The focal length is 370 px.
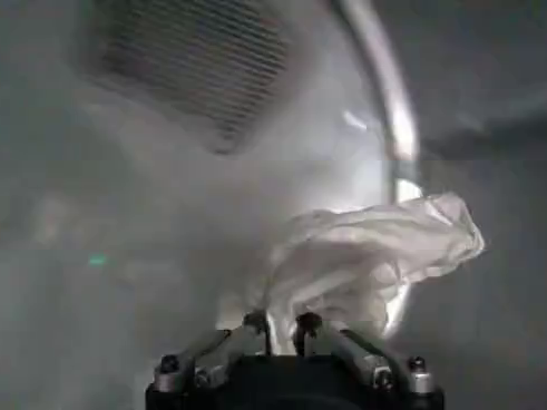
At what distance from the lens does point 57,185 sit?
30.1 cm

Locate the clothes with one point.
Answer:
(360,262)

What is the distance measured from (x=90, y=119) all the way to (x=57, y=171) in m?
0.052

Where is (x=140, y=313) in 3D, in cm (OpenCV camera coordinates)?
(-11.4, 9.3, 31.0)

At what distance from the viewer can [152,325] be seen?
31.1 cm

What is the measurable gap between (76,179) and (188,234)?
10.6 centimetres

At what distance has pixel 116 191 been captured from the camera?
1.015ft

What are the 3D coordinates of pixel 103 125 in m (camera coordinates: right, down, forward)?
(-0.144, -0.067, 0.304)

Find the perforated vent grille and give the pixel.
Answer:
(186, 50)

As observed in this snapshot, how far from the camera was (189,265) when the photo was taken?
1.039ft

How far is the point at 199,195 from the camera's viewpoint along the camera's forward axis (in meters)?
0.321

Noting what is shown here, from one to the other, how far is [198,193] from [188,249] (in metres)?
0.049

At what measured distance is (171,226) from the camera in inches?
12.42

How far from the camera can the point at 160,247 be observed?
0.314m

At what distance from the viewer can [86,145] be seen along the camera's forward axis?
0.996 ft
